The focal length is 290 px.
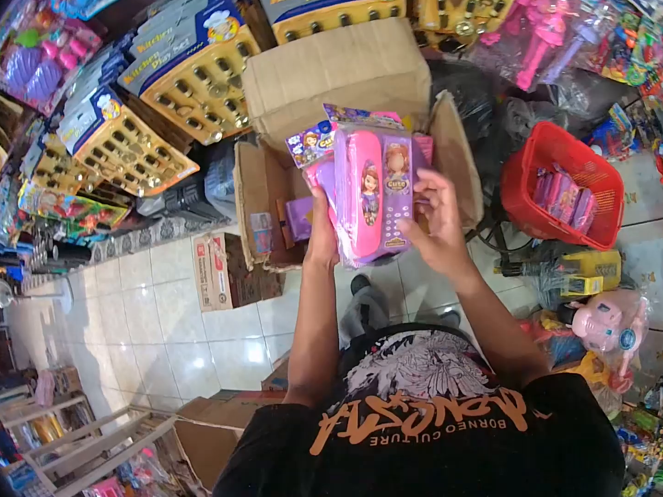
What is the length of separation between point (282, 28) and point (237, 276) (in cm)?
83.1

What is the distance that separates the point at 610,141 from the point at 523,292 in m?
0.942

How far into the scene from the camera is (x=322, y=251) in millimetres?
414

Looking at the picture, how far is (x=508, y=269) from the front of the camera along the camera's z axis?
1.223m

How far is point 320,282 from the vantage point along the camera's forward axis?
424mm

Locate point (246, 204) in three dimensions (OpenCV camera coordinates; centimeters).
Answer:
(-17.7, -9.0, 56.7)

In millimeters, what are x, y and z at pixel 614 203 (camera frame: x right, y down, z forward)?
(906, -149, 564)

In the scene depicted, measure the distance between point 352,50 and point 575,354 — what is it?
1479 millimetres

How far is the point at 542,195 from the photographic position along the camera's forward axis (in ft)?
2.304

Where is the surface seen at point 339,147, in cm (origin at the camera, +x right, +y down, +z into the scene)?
(0.7, -12.4, 33.4)

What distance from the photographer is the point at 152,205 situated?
4.151 ft

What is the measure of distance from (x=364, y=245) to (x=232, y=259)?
0.771 m

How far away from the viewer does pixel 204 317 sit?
5.155 feet

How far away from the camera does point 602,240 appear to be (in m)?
0.618

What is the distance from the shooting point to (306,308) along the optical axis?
424 millimetres

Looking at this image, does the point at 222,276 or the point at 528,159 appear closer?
the point at 528,159

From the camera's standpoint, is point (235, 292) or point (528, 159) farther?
point (235, 292)

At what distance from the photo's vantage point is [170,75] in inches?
18.15

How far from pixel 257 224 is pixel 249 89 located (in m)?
0.298

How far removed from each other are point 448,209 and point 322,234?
0.174 metres
